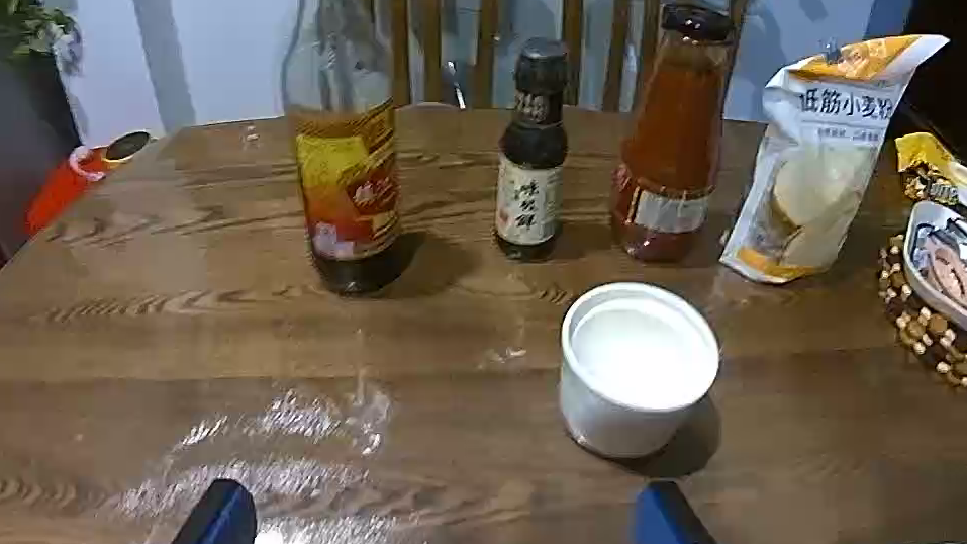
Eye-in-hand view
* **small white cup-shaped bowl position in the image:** x=638, y=369
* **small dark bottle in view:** Yes.
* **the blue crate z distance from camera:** No blue crate in view.
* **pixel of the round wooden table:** x=247, y=375
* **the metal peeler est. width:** Not in this picture.
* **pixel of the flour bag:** x=818, y=164
